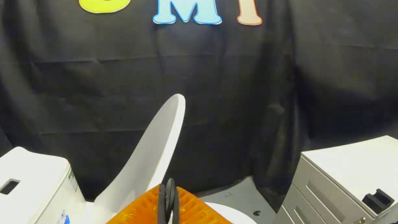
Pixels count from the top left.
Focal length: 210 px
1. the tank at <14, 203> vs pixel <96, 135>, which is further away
pixel <96, 135>
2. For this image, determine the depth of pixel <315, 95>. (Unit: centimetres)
approximately 108.5 centimetres
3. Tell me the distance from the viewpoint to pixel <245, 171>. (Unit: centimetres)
approximately 141.8 centimetres
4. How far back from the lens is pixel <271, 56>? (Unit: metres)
approximately 1.195 metres
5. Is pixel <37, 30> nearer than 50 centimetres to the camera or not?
no
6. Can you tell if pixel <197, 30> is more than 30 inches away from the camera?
yes
